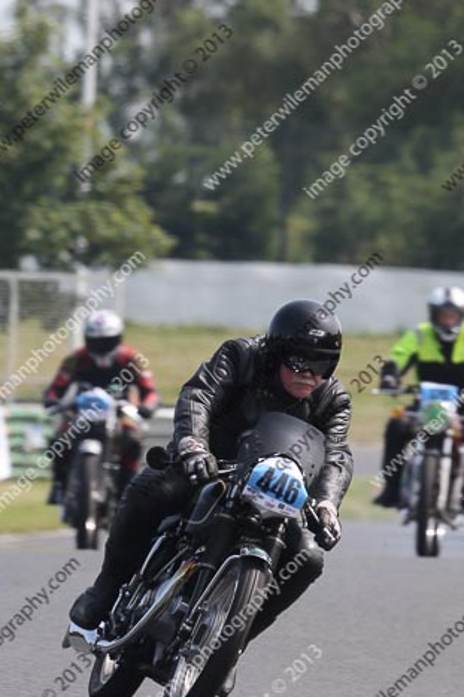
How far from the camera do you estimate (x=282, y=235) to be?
5974 centimetres

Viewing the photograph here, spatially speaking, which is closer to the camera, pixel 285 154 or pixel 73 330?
pixel 73 330

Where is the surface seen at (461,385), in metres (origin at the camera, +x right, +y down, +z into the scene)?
(1.82, 0.30, 16.85)

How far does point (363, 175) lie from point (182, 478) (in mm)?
56704

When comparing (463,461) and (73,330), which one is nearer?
(463,461)

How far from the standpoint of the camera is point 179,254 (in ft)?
206

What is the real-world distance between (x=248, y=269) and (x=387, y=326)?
3.59 meters

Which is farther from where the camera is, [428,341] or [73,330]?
[73,330]

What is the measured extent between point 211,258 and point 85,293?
3397cm

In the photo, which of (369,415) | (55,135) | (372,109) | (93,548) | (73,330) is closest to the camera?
(93,548)

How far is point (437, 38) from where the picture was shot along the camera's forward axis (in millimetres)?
58004

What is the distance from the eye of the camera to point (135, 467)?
1687 cm

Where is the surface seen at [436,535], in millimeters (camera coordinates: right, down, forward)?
(1568, 1431, 16325)

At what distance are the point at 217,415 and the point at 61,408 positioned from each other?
27.8ft

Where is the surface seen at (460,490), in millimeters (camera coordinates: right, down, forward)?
(1770, 1099, 16502)

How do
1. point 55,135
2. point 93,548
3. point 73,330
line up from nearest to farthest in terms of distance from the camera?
point 93,548, point 73,330, point 55,135

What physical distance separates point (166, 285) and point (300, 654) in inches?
1598

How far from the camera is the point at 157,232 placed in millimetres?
36460

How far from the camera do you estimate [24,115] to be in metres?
33.8

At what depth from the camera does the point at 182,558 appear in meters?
7.94

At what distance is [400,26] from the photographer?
58894mm

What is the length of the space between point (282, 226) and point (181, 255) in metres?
3.96

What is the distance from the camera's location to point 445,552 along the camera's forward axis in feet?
60.8
